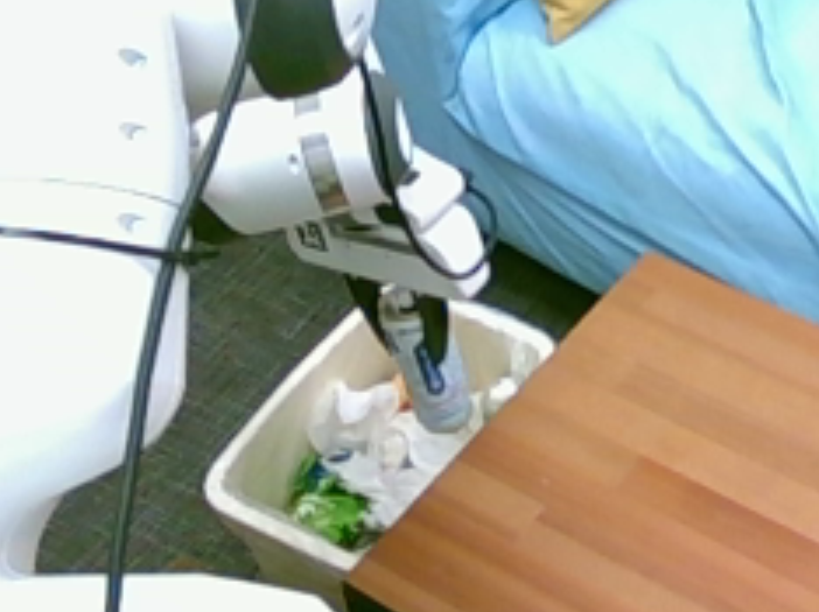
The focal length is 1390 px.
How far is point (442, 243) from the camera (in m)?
1.115
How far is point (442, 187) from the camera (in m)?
1.113
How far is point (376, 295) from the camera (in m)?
1.239
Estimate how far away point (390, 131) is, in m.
0.996
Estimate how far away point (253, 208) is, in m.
0.993
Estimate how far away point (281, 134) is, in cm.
98.3
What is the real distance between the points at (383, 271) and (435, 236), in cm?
9.4
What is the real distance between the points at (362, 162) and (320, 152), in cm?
3.0
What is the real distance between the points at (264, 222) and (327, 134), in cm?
8.1
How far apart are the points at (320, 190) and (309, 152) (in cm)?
2.9
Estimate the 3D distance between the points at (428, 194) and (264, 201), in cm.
15.4
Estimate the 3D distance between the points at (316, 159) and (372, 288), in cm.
26.0
